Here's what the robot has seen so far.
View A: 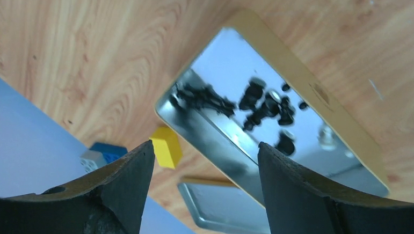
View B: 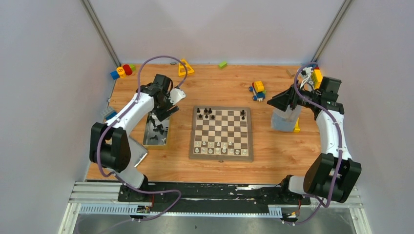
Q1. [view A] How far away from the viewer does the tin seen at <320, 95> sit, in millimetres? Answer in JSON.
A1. {"answer_mm": 184}

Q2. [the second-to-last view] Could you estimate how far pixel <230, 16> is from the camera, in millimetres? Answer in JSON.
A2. {"answer_mm": 196}

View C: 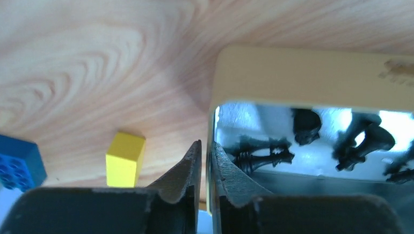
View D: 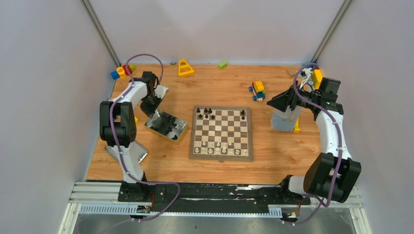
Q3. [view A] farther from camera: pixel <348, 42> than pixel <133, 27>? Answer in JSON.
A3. {"answer": false}

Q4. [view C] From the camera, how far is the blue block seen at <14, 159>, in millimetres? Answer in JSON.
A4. {"answer_mm": 208}

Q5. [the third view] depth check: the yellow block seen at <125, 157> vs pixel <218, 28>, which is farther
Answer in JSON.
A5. {"answer": "yellow block seen at <125, 157>"}

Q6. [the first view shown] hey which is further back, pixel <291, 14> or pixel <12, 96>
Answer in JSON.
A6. {"answer": "pixel <12, 96>"}

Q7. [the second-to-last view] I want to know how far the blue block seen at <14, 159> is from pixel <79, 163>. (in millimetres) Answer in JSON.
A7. {"answer_mm": 53}

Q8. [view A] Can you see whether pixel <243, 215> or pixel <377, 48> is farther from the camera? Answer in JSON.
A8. {"answer": "pixel <243, 215>"}

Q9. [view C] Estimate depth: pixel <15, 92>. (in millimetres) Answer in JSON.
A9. {"answer_mm": 177}

